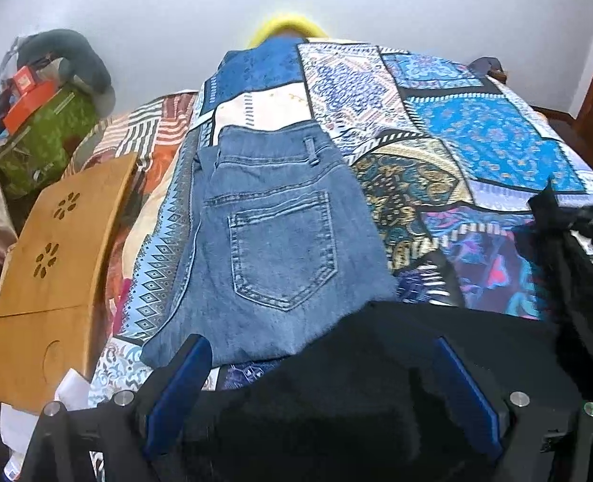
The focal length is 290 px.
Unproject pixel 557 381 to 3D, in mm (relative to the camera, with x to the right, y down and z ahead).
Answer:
(167, 89, 113)

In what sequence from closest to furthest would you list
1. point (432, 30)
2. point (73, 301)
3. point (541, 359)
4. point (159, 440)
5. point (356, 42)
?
point (159, 440)
point (541, 359)
point (73, 301)
point (356, 42)
point (432, 30)

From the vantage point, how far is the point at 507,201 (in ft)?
0.912

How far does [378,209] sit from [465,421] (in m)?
0.248

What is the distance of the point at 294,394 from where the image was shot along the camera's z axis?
0.161m

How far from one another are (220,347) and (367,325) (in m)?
0.137

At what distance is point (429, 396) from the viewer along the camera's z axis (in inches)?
5.05

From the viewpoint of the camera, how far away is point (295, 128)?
1.295 ft

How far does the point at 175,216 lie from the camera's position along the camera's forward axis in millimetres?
393

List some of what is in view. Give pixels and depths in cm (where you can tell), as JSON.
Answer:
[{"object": "black pants", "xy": [415, 337], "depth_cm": 15.6}, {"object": "patchwork quilt", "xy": [453, 109], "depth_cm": 41.7}, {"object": "bed", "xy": [487, 152], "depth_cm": 33.0}, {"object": "green bag", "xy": [46, 142]}, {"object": "wooden lap tray", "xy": [55, 265]}]

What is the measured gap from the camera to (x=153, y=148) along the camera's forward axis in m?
0.644

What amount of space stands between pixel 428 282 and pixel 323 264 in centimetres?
10.3

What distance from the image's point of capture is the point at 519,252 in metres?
0.208

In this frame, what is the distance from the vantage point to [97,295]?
35.1 cm

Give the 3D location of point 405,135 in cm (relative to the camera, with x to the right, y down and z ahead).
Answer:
(14.0, -13.9, 34.3)

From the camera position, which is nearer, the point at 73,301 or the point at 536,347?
the point at 536,347

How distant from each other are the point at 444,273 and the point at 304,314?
0.123m

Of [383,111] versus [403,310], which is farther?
[383,111]
